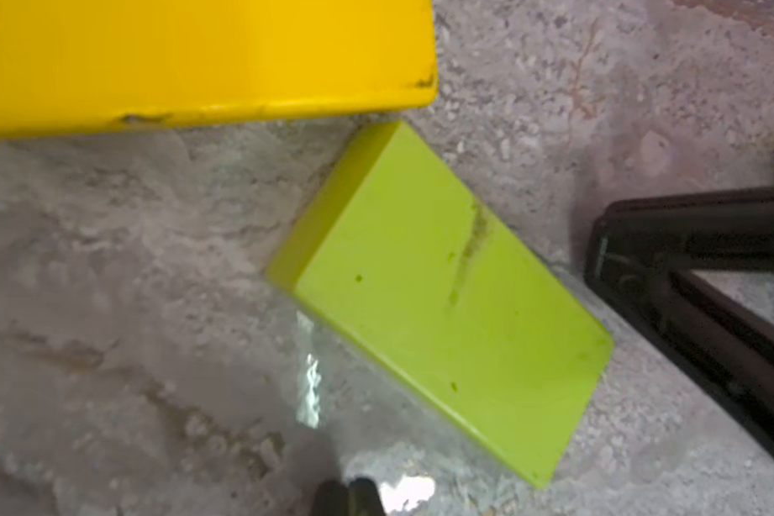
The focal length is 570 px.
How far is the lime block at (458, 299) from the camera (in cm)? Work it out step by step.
Actual size ≈ 2.9 cm
Edges: (398, 378), (511, 232)
Size in the image = √((511 - 398)² + (378 - 232)²) = 185 px
Distance from the camera = focal length · actual size / size in the image = 570 · 2.9 / 185 = 8.9 cm
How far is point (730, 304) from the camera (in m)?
0.110
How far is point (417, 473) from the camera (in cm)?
10.5
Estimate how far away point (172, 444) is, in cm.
8.6
